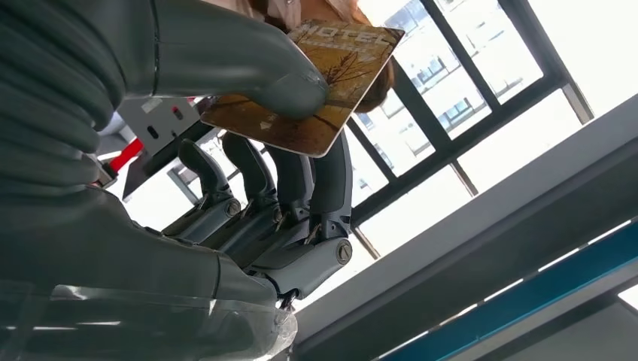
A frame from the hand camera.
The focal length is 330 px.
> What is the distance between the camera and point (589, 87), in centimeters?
About 285.3 cm
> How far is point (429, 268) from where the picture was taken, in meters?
About 3.135 m
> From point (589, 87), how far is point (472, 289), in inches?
About 82.3 in
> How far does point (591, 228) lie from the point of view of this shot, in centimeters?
About 276.0 cm
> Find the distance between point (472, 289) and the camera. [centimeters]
About 300.6 cm
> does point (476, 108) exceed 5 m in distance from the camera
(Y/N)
N
